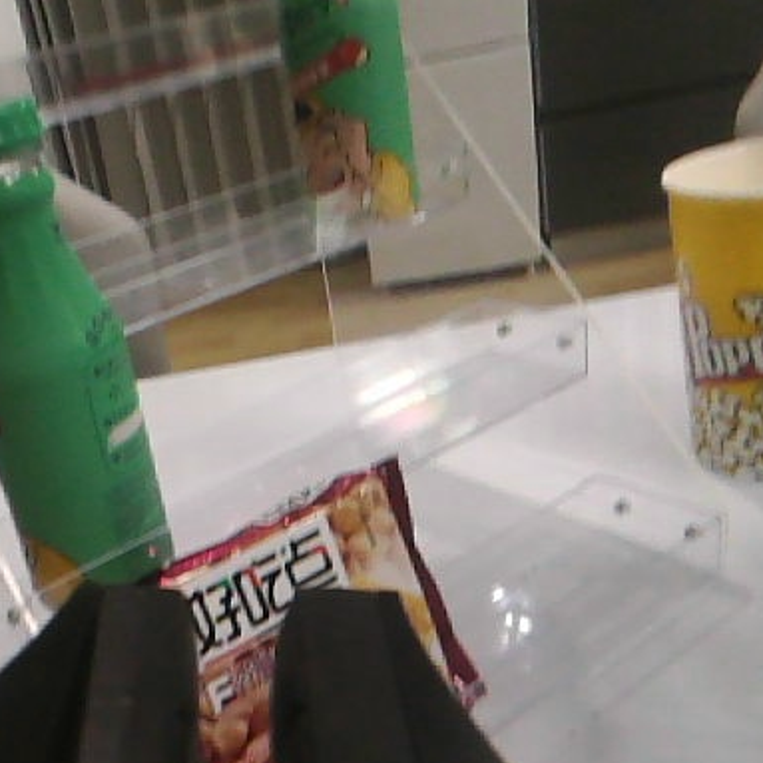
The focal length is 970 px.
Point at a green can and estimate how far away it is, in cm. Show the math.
Position in the image: (345, 50)
Endpoints: (294, 112), (407, 100)
Apparent size = sqrt((407 - 294)^2 + (112 - 100)^2) = 114 px
Real size: about 6.1 cm
Depth = focal length * real size / apparent size = 970 * 6.1 / 114 = 51.9 cm
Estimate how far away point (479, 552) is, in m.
0.585
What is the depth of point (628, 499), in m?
0.605
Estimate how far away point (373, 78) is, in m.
0.513
